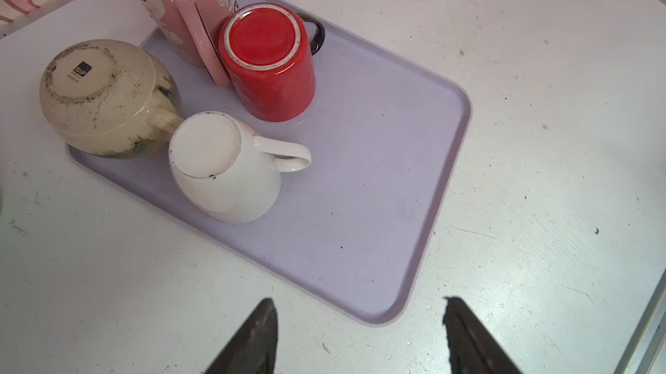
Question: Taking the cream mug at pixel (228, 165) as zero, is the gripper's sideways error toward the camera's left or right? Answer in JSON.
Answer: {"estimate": "right"}

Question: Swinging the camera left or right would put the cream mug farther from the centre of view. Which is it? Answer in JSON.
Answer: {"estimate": "right"}

